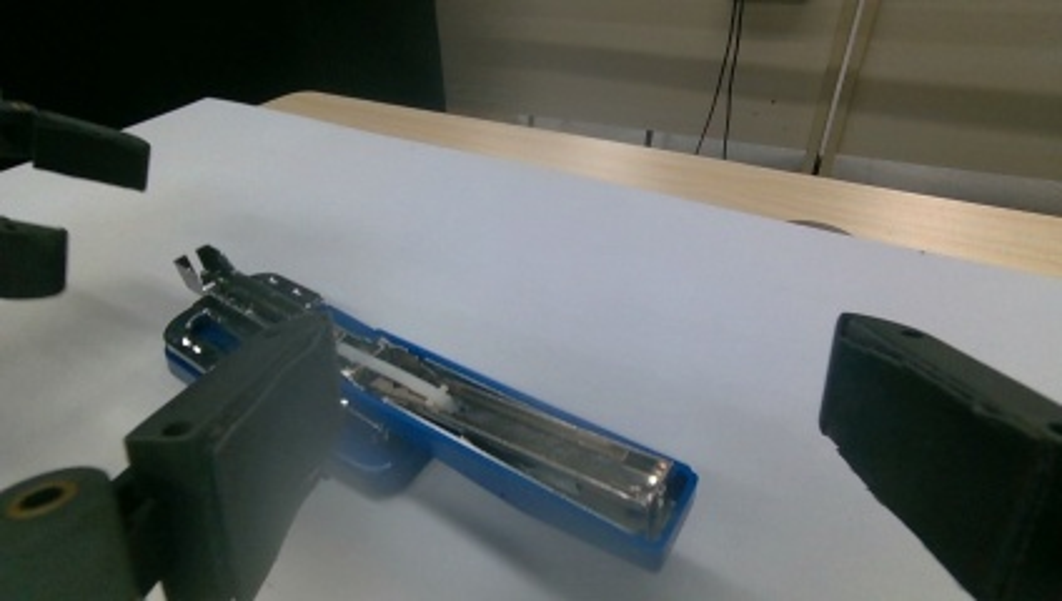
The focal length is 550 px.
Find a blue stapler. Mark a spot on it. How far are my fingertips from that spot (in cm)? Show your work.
Where the fingertips would meet: at (573, 331), depth ≈ 11.2 cm
Blue stapler: at (602, 487), depth ≈ 12.7 cm
Forward = object depth - fingertip depth = 12.7 - 11.2 = 1.5 cm
Right of the fingertips ≈ 0.8 cm
Down from the fingertips ≈ 3.7 cm
Total distance = √(forward² + right² + down²) = √(1.5² + 0.8² + 3.7²) = 4.1 cm
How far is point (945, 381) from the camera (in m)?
0.071
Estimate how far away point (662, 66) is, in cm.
131.0
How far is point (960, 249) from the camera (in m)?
0.282
